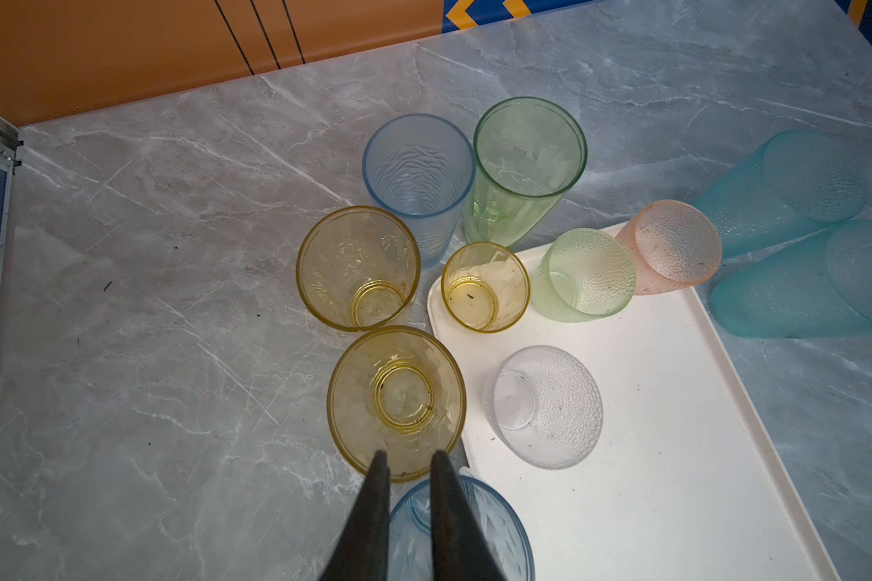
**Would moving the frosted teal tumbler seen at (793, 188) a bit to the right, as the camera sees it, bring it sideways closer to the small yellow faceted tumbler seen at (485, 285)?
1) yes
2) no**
2

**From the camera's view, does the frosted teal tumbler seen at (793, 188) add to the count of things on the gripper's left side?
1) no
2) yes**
1

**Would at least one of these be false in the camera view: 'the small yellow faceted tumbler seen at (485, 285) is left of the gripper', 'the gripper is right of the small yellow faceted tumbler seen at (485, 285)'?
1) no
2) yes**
2

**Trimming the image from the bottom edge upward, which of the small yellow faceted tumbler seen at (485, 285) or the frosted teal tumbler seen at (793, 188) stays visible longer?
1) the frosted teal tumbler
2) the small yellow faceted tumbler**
1

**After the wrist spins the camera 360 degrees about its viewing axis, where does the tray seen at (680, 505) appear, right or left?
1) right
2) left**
1

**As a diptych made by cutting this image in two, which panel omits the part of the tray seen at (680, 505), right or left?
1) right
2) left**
2

